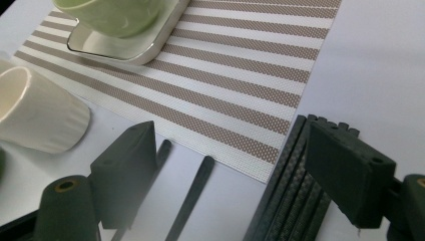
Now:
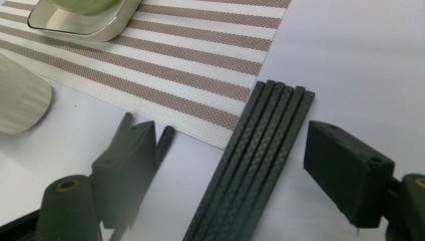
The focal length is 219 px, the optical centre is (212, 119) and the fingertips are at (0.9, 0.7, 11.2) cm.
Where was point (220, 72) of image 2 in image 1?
[256, 102]
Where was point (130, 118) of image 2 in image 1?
[169, 146]
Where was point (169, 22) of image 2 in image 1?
[204, 48]
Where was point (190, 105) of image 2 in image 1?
[229, 135]
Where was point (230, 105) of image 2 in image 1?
[269, 138]
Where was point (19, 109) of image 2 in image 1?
[62, 132]
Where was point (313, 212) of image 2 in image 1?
out of view
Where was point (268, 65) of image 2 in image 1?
[307, 98]
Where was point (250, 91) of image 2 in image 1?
[290, 124]
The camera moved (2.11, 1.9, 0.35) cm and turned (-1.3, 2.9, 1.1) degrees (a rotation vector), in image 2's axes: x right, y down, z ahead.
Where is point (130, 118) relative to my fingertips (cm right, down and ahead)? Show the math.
Same point in image 1: (169, 146)
Lens distortion: small
Corrected for the turn = (169, 146) rotated by (1.3, -2.9, -1.1) degrees = (158, 142)
Shift in x = 158 - 130 = 28 px
Pixels from centre = 158 - 212 = -54 px
Depth = (focal length · move right - pixels from centre · move ahead) / shift = (219 · 2.11 - (-54) · 0.35) / 28 = (462.09 - (-18.9)) / 28 = 480.99 / 28 = 17.2 cm
Right of the camera = (x - centre x) · depth / focal length = (130 - 212) · 17.2 / 219 = -6.4 cm
Down from the camera = (y - centre y) · depth / focal length = (118 - 119) · 17.2 / 219 = -0.1 cm
From the fingertips = (right, down, depth) - fingertips = (-6.4, -0.1, 17.2) - (0.9, 0.7, 11.2) = (-7.3, -0.8, 6.0) cm
Between the fingers? no
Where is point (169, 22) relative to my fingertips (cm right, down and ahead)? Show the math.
Same point in image 1: (204, 48)
Lens distortion: small
Corrected for the turn = (204, 48) rotated by (1.3, -2.9, -1.1) degrees = (191, 42)
Shift in x = 191 - 169 = 22 px
Pixels from centre = 191 - 212 = -21 px
Depth = (focal length · move right - pixels from centre · move ahead) / shift = (219 · 2.11 - (-21) · 0.35) / 22 = (462.09 - (-7.35)) / 22 = 469.44 / 22 = 21.3 cm
Right of the camera = (x - centre x) · depth / focal length = (169 - 212) · 21.3 / 219 = -4.2 cm
Down from the camera = (y - centre y) · depth / focal length = (22 - 119) · 21.3 / 219 = -9.4 cm
From the fingertips = (right, down, depth) - fingertips = (-4.2, -9.4, 21.3) - (0.9, 0.7, 11.2) = (-5.1, -10.1, 10.1) cm
Between the fingers? no
